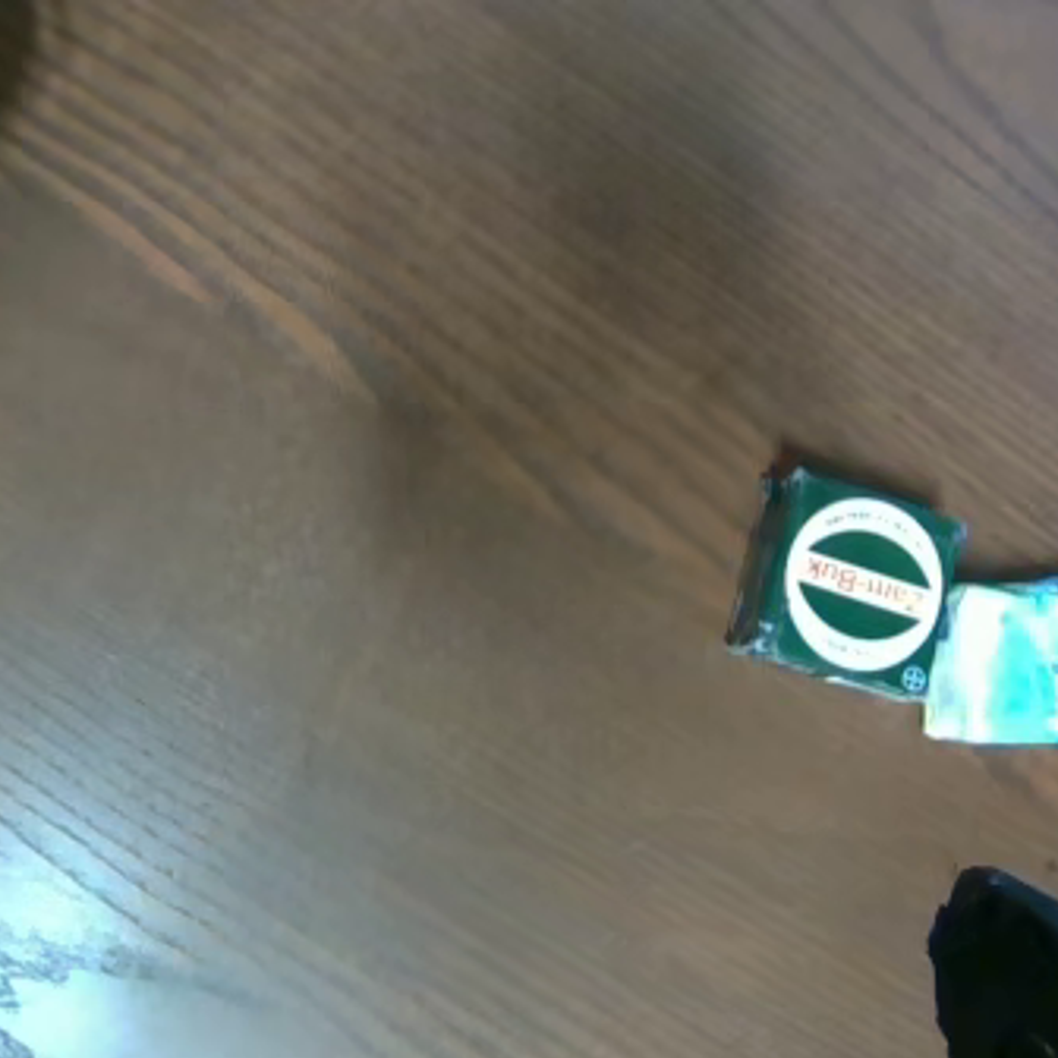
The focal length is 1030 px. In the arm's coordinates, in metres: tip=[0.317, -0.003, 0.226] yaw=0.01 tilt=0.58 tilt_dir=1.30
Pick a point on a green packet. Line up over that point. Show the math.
Green packet: pixel (854, 549)
Spot straight below the gripper: (299, 748)
Gap right in the picture ~ 0.177 m
Gap up in the picture ~ 0.065 m
Picture right, in the arm's axes = (cos(yaw), sin(yaw)) = (cos(0.01), sin(0.01)) = (1.000, 0.010)
Picture up, in the arm's axes = (-sin(yaw), cos(yaw)) = (-0.010, 1.000)
Move = gap right * picture right + gap up * picture up = 0.177 * (1.000, 0.010) + 0.065 * (-0.010, 1.000) = (0.176, 0.067) m
Target = tip + move = (0.317, -0.003) + (0.176, 0.067) = (0.493, 0.064) m
Length of the move = sqrt(0.176**2 + 0.067**2) = 0.188 m
Lined up before moving (within 0.02 m)? 0.188 >= 0.02, so no
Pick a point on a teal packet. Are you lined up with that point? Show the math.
Teal packet: pixel (1043, 678)
Spot straight below the gripper: (299, 748)
Gap right in the picture ~ 0.239 m
Gap up in the picture ~ 0.024 m
Picture right, in the arm's axes = (cos(yaw), sin(yaw)) = (cos(0.01), sin(0.01)) = (1.000, 0.010)
Picture up, in the arm's axes = (-sin(yaw), cos(yaw)) = (-0.010, 1.000)
Move = gap right * picture right + gap up * picture up = 0.239 * (1.000, 0.010) + 0.024 * (-0.010, 1.000) = (0.239, 0.026) m
Target = tip + move = (0.317, -0.003) + (0.239, 0.026) = (0.556, 0.023) m
Length of the move = sqrt(0.239**2 + 0.026**2) = 0.240 m
Lined up (within 0.02 m)? 0.240 >= 0.02, so no
